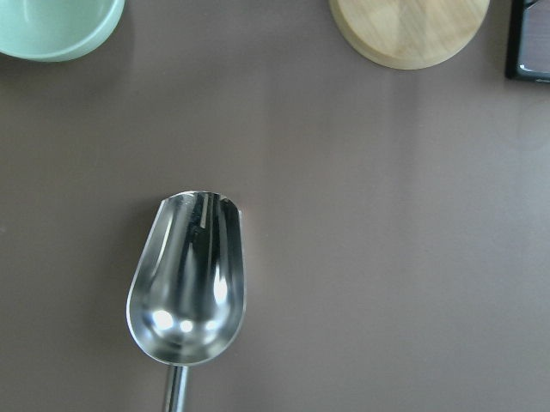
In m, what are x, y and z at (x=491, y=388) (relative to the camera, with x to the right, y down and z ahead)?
(0.203, 0.173, 0.373)

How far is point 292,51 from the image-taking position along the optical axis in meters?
0.356

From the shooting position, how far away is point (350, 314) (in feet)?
1.200

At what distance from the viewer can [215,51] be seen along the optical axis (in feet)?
1.159

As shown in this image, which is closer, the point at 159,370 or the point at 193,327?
the point at 193,327

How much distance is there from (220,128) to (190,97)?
0.038 meters

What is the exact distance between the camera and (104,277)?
35.7 cm

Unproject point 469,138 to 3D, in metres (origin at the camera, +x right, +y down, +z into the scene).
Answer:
(0.177, -0.061, 0.363)

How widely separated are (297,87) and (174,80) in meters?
0.110

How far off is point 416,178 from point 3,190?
1.214 ft

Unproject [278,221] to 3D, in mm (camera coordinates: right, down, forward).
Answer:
(3, 15, 361)

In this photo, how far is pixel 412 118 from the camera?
36.1cm

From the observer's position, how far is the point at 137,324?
330mm

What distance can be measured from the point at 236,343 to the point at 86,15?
321mm

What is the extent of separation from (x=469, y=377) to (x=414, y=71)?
0.289 metres

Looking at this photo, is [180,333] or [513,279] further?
[513,279]

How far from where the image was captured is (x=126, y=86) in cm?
35.2

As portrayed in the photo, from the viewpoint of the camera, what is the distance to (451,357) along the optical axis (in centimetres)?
37.0

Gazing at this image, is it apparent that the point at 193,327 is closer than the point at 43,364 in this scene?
Yes

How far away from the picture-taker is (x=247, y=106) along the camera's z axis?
35.6 cm

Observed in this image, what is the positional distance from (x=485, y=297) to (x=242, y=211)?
0.239m
